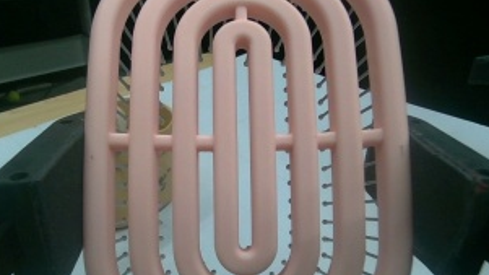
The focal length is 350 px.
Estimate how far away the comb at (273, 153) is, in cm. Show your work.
Actual size: about 6.7 cm
Edges: (86, 153), (408, 153)
Size in the image = 408 - 86 = 322 px
Distance = focal length * actual size / size in the image = 350 * 6.7 / 322 = 7.3 cm
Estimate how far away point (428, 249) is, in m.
0.074
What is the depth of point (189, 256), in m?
0.073
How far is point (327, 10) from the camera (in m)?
0.079
